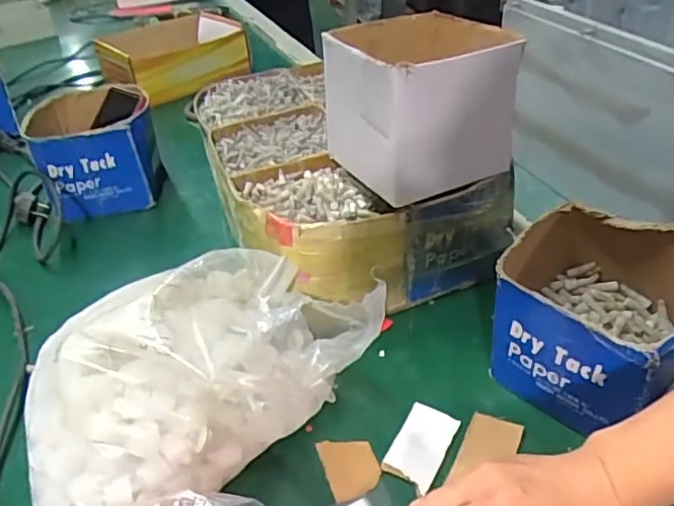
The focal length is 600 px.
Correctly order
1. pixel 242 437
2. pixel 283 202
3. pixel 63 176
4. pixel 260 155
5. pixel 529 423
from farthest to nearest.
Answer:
pixel 63 176 > pixel 260 155 > pixel 283 202 > pixel 529 423 > pixel 242 437

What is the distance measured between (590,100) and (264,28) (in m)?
0.917

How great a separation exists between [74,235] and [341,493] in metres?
0.512

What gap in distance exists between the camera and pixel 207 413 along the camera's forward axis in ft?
1.336

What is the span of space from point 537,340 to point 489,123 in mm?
196

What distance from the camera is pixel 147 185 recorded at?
786 mm

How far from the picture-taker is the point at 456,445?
18.61 inches

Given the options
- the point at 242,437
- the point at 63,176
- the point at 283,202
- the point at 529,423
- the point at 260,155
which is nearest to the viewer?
the point at 242,437

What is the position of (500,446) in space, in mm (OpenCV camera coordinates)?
(125, 148, 459)

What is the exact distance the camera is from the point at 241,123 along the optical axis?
704mm

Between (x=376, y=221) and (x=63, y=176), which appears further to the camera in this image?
(x=63, y=176)

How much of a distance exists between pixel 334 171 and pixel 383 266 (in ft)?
0.402

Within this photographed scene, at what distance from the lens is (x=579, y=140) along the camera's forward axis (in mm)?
679

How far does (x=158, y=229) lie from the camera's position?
0.753 metres

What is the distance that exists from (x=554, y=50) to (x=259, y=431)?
53.0cm

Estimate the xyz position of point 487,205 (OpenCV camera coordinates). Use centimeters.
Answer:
(13.9, -4.4, 55.4)

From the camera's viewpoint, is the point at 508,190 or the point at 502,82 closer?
the point at 502,82

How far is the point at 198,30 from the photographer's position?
1.229 meters

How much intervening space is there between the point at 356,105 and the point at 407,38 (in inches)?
5.05

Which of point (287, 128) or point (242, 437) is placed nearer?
point (242, 437)

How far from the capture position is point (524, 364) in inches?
18.67

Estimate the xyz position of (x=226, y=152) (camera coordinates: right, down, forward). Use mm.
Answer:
(-119, -109, 655)

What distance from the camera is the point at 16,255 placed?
725 mm
